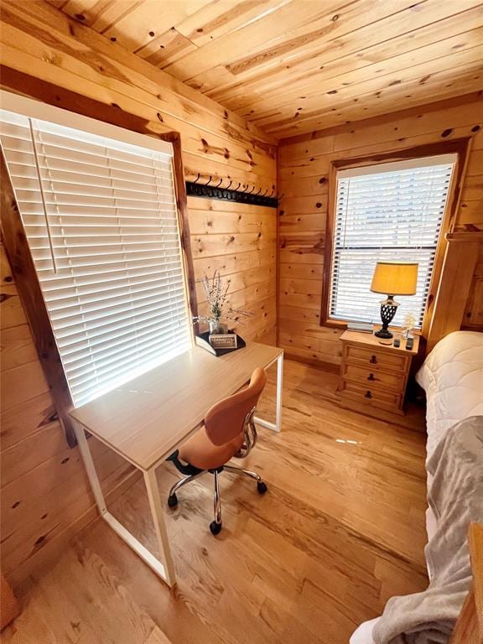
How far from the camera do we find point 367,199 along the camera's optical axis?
2.31 meters

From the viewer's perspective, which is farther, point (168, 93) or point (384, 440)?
point (384, 440)

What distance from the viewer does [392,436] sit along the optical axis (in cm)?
198

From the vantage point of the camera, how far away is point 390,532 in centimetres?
135

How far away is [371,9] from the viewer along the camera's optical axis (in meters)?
1.09

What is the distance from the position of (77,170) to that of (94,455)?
145 cm

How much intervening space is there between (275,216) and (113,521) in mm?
2768

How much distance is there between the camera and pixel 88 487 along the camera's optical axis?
1418mm

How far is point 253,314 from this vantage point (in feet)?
8.65

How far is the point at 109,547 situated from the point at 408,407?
2.35 metres

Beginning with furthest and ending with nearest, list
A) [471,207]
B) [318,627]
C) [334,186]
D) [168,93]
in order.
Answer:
[334,186] > [471,207] > [168,93] > [318,627]

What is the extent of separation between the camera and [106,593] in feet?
3.78

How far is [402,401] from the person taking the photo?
2162mm

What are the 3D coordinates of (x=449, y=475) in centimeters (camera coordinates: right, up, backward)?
(85, -63, -106)

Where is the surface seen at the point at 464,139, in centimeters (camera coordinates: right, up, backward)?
(159, 130, -186)

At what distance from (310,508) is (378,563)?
364 millimetres

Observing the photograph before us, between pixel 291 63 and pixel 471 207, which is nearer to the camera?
pixel 291 63

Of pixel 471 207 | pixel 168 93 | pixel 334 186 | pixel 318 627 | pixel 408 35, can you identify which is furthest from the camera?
pixel 334 186

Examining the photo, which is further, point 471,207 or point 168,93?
point 471,207

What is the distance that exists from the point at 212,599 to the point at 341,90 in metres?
2.88

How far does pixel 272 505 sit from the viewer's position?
4.92 feet

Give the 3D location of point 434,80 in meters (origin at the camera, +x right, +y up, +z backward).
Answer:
(1.20, 1.51, -1.63)

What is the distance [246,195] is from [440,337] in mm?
1933
